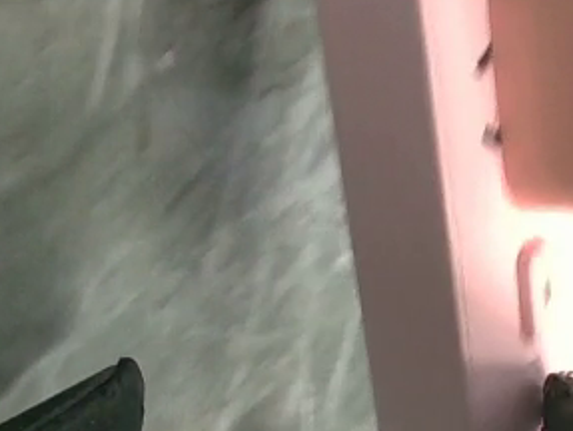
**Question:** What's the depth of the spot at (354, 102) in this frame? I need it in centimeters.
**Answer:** 12.6 cm

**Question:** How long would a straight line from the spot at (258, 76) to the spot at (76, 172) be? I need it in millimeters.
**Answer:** 64 mm

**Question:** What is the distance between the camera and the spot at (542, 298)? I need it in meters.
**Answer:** 0.132 m

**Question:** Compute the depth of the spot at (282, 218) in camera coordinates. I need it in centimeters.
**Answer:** 23.7 cm

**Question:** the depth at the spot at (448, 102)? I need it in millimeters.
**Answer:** 117 mm

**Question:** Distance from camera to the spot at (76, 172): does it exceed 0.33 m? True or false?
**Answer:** False

